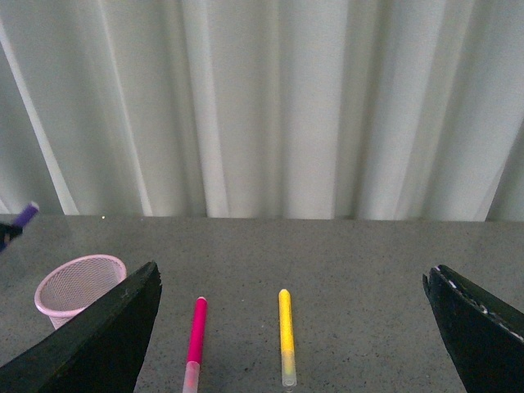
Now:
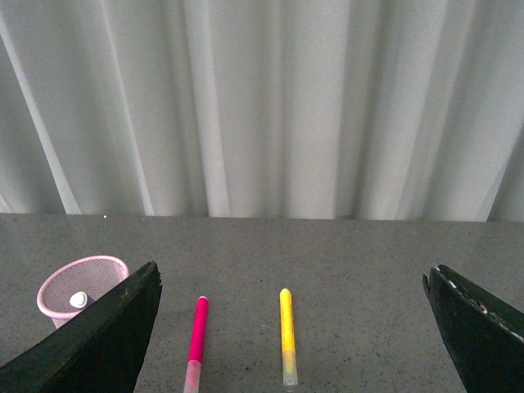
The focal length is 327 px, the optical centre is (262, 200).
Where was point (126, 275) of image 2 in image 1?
[125, 275]
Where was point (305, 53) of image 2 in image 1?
[304, 53]
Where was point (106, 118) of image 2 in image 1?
[105, 118]
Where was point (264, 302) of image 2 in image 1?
[262, 303]
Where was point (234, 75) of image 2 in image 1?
[232, 75]
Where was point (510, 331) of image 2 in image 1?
on the gripper
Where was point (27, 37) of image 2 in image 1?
[24, 37]
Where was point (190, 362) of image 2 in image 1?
[189, 363]
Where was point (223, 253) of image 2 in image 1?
[221, 253]
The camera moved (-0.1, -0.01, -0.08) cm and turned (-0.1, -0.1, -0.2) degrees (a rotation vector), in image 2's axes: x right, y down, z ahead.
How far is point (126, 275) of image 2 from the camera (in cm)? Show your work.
Match in image 1: (125, 275)
Lens distortion: small
With the camera's turn undone = (125, 275) rotated by (0.1, 0.1, 0.2) degrees = (125, 274)
Disparity in x = 125 − 126 = -1 px, too small to triangulate
Estimated depth ≈ 32.3 cm
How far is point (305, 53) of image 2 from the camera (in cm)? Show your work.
Match in image 1: (304, 53)
Lens distortion: small
With the camera's turn undone = (304, 53) rotated by (0.1, 0.1, 0.2) degrees = (305, 52)
Disparity in y = 52 − 53 = -1 px, too small to triangulate
Estimated depth ≈ 49.9 cm
